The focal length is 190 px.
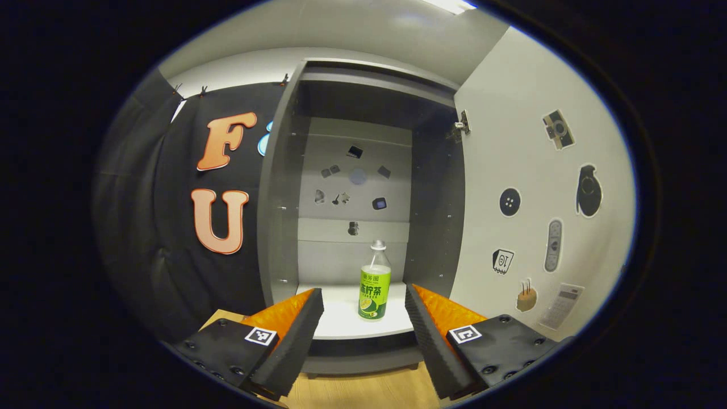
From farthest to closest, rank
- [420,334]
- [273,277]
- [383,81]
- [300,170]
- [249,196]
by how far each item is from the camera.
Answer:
[249,196] → [300,170] → [383,81] → [273,277] → [420,334]

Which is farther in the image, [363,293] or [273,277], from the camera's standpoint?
[363,293]

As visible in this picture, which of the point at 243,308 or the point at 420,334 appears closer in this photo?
the point at 420,334

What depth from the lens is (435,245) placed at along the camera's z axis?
41.5 cm

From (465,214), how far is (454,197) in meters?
0.064

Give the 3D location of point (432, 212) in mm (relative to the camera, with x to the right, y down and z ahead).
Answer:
(182, 13, 450)

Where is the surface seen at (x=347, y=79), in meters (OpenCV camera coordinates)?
(-0.032, -0.295, 0.281)

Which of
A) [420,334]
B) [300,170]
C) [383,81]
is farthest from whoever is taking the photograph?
[300,170]

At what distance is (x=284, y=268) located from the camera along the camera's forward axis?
32.0cm

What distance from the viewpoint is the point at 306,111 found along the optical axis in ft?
1.288

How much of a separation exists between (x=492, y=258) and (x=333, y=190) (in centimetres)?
45.0

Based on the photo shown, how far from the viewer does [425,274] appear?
43.8 centimetres

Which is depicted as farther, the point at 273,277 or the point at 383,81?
the point at 383,81

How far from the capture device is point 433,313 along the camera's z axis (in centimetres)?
9.4

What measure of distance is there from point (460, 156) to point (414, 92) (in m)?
0.189

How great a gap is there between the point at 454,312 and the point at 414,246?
44.4cm

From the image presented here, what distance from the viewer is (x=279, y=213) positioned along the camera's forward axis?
289 mm

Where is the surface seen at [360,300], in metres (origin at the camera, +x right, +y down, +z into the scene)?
(-0.005, 0.214, 0.327)

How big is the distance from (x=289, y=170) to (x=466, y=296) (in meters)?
0.450

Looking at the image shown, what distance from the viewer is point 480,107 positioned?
0.247m

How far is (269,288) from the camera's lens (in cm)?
22.1

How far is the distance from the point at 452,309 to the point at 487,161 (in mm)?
283

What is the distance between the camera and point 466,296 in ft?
0.862
